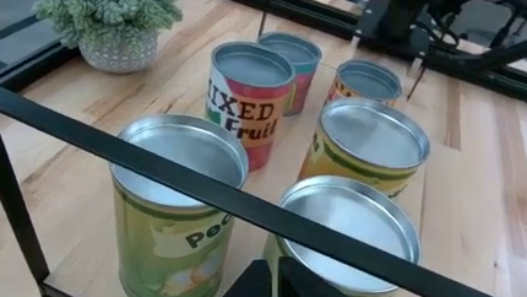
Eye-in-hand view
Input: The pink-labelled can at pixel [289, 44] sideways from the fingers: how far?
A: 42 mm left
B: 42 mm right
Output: B
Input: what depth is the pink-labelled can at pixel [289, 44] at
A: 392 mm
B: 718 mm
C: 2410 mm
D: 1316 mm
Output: A
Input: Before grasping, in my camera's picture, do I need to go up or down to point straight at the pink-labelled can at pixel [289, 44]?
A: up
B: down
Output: A
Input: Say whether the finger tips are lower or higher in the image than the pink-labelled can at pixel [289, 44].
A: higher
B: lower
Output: B
